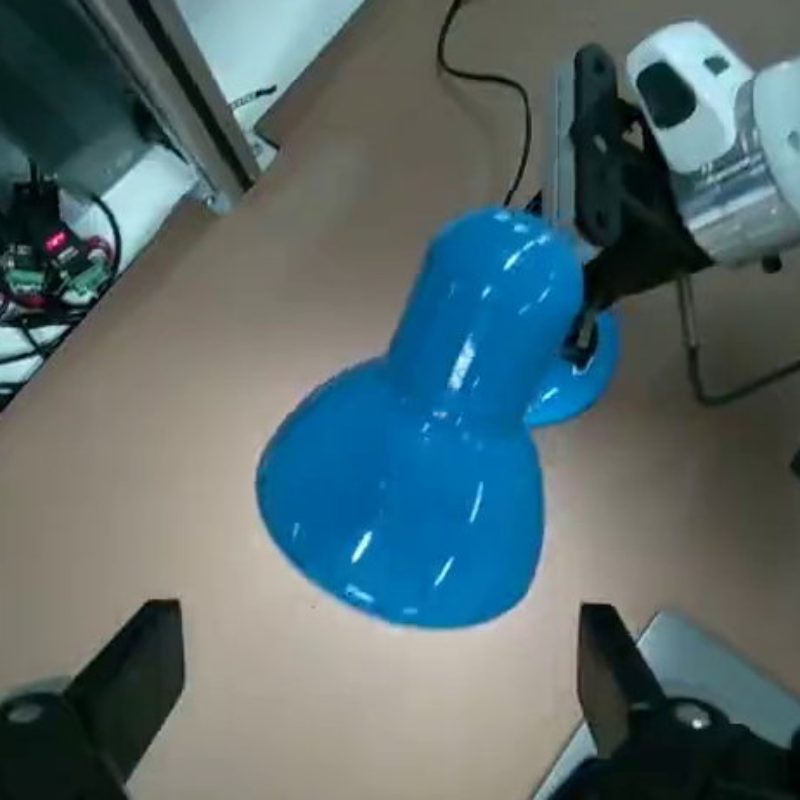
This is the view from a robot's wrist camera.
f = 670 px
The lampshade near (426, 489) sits 0.074 metres from the gripper's fingertips.
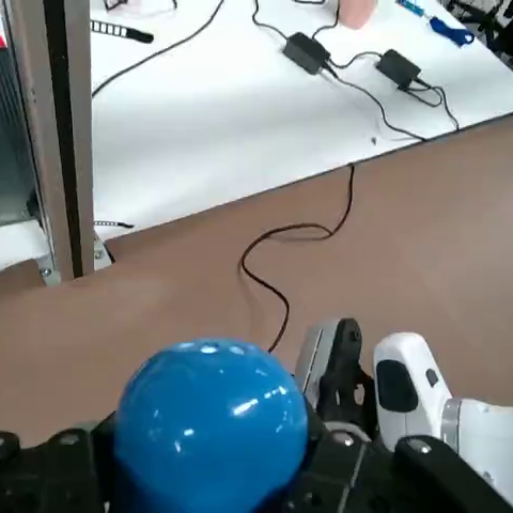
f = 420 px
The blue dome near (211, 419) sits 0.056 metres from the gripper's fingertips.
